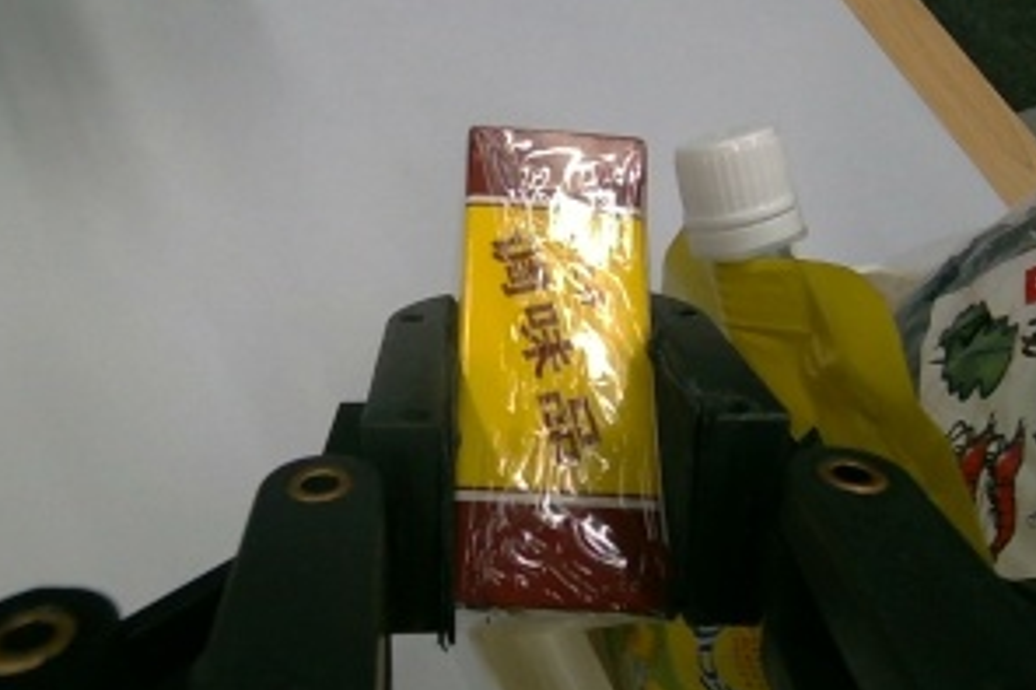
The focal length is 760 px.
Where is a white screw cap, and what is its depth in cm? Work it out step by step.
Pixel: (740, 204)
Endpoints: (722, 137), (751, 253)
Size in the image = sqrt((751 - 722)^2 + (253 - 137)^2) = 120 px
Actual size: about 2.1 cm
Depth = focal length * actual size / size in the image = 760 * 2.1 / 120 = 13.3 cm
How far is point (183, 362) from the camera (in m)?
0.307
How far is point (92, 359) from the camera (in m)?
0.303
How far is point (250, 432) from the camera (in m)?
0.300
